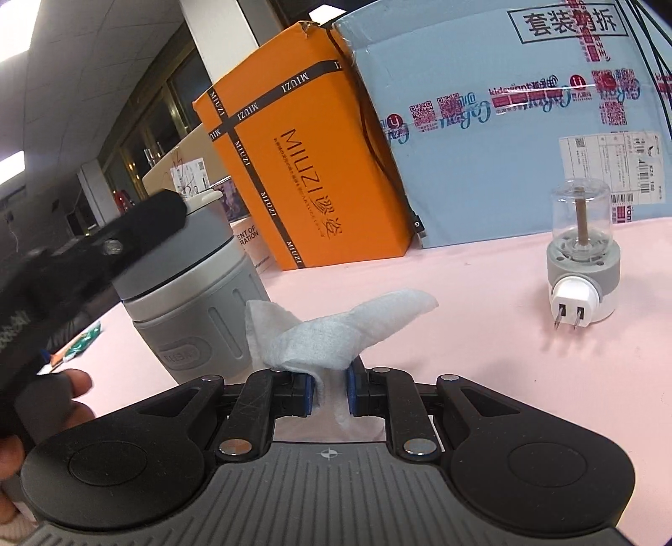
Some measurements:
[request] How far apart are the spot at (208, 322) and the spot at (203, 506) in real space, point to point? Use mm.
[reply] Approx. 119 mm
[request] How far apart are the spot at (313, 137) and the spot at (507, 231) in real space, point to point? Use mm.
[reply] Approx. 231 mm
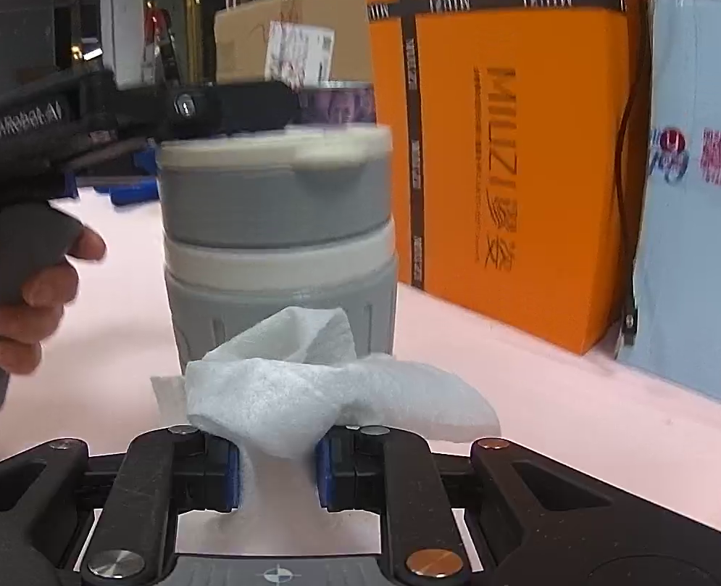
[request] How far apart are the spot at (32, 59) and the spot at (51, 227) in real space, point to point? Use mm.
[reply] Approx. 5871 mm
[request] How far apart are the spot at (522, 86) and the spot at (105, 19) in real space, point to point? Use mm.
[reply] Approx. 5257 mm
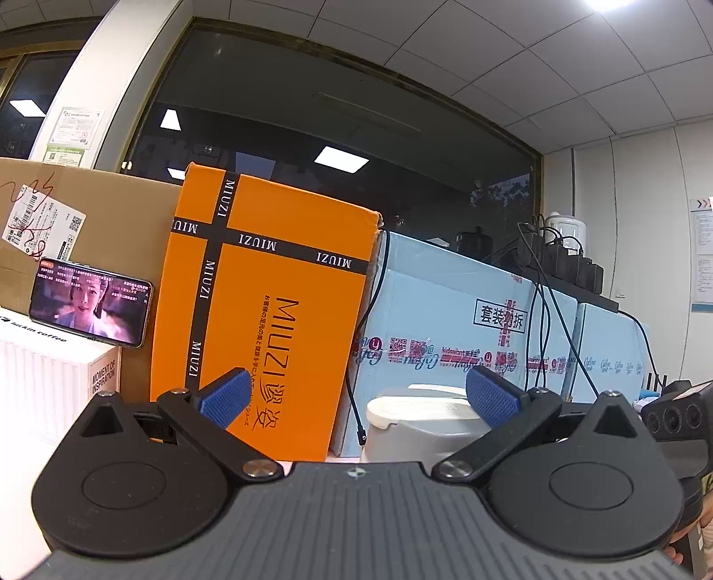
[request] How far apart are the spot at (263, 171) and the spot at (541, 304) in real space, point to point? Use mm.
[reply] Approx. 2228 mm
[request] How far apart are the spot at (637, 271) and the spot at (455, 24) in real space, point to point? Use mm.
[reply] Approx. 2035 mm
